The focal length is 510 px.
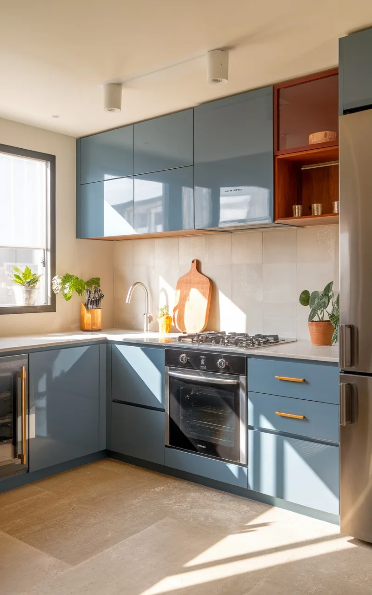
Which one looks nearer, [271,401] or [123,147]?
[271,401]

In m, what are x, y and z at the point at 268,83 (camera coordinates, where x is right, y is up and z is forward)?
(0.49, 1.28, 3.04)

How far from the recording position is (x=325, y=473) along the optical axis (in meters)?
2.59

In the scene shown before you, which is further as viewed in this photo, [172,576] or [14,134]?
[14,134]

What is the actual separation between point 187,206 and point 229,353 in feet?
3.58

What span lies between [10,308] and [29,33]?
1955 millimetres

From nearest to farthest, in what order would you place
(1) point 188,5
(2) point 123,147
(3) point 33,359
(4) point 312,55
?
(1) point 188,5
(4) point 312,55
(3) point 33,359
(2) point 123,147

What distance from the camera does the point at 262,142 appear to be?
3037 mm

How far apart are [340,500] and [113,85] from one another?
2.60 meters

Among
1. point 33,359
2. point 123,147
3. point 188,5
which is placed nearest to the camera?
point 188,5

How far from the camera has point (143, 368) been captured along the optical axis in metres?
3.42

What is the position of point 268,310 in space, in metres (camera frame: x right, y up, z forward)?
(0.57, -0.09, 3.49)

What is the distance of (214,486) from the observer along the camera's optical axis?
312 centimetres

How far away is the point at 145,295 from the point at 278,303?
1230mm

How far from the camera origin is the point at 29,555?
7.73 feet

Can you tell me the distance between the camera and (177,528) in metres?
2.60

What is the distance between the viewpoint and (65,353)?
133 inches

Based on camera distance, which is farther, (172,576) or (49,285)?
(49,285)

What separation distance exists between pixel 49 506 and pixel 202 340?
131 cm

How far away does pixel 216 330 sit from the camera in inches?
149

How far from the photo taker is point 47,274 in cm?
401

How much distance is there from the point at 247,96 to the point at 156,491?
2.47 meters

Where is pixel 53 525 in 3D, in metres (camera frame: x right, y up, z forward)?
(-0.69, -1.19, 2.65)
